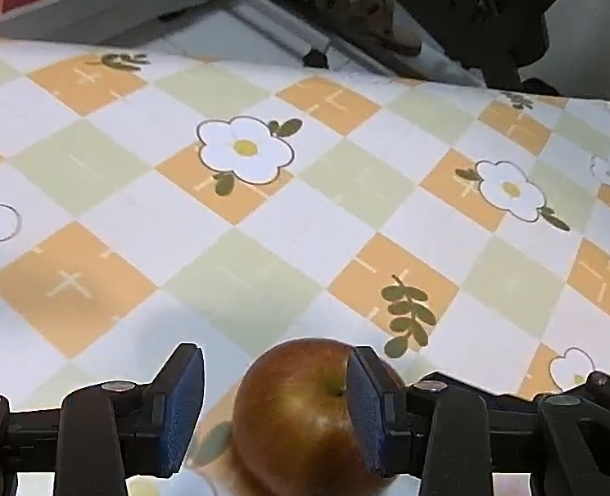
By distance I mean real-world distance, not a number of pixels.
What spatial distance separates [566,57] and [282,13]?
2.185 feet

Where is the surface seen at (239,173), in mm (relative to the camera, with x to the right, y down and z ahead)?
(-36, -41, 331)

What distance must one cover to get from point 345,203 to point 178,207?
0.093 meters

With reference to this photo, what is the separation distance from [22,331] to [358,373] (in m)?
0.162

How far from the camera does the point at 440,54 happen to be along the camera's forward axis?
1.349m

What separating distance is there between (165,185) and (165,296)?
2.70 inches

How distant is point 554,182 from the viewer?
0.417 metres

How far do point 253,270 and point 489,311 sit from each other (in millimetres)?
129

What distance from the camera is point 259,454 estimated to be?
0.201 metres

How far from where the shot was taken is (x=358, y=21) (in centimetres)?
133.6

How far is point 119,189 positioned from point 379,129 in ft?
0.584

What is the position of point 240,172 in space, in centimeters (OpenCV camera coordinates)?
(-3.5, -4.1, 33.1)

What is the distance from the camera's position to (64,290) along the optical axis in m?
0.253

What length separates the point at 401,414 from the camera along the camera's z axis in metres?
0.111

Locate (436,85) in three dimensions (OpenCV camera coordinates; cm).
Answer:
(10.3, -12.5, 45.7)

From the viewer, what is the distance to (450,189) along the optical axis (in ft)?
1.232

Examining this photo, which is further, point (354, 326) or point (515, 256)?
point (515, 256)

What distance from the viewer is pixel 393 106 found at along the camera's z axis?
41.7 centimetres

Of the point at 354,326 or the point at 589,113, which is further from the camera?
the point at 589,113

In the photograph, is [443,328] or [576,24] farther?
[576,24]

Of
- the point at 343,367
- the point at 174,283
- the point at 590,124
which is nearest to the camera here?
the point at 343,367

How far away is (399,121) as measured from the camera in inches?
15.99

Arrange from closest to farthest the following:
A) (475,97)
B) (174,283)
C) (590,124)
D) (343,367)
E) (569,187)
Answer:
(343,367) < (174,283) < (569,187) < (475,97) < (590,124)
